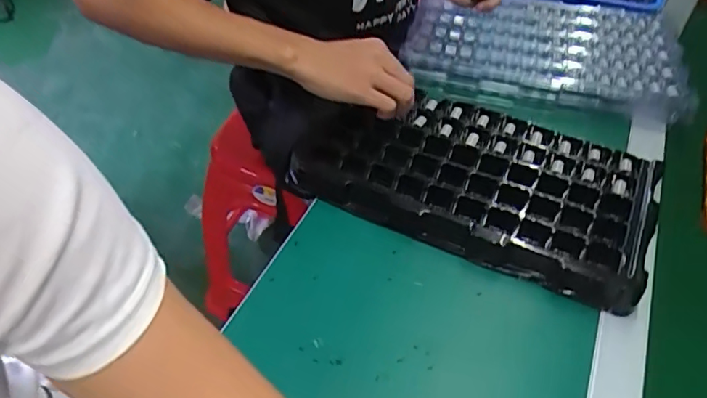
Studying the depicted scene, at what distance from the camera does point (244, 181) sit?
3.218ft

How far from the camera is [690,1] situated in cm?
78.3

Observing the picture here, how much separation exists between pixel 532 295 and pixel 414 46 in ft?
1.239

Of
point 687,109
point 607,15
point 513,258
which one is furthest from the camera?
point 607,15

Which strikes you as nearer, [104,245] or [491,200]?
[104,245]

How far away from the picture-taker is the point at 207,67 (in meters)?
1.432

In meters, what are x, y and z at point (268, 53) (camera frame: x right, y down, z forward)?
(-0.085, -0.147, 0.560)

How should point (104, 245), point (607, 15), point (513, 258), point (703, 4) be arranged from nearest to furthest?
point (104, 245)
point (513, 258)
point (607, 15)
point (703, 4)

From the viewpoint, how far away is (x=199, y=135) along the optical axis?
152.5cm

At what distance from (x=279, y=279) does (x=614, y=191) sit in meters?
0.353

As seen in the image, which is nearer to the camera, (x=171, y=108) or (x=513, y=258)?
(x=513, y=258)

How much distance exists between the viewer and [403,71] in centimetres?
59.3

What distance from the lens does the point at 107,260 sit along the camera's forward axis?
21.9 cm

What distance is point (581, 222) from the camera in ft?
1.743

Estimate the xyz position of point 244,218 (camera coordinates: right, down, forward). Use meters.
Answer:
(-0.273, 0.050, 1.391)

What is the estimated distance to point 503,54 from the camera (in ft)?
2.370

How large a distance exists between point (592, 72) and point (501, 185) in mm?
238

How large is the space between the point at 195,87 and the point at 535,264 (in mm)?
1207

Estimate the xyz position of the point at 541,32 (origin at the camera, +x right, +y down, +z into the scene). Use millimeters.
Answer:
(257, -228, 748)

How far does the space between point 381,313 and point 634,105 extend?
419 millimetres

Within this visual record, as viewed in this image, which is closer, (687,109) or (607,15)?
(687,109)

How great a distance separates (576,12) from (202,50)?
52.6cm

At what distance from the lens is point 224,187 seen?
102.0cm
